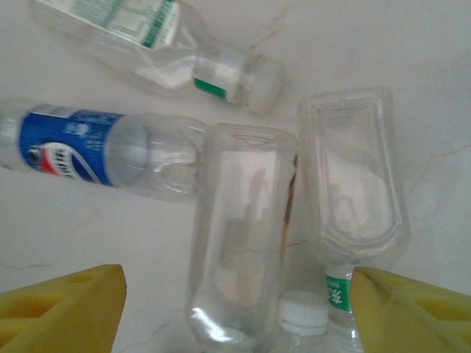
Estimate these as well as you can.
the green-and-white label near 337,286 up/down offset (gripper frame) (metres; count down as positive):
+0.068
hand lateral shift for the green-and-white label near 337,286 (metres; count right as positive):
+0.062
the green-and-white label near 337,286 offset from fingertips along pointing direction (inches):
2.4
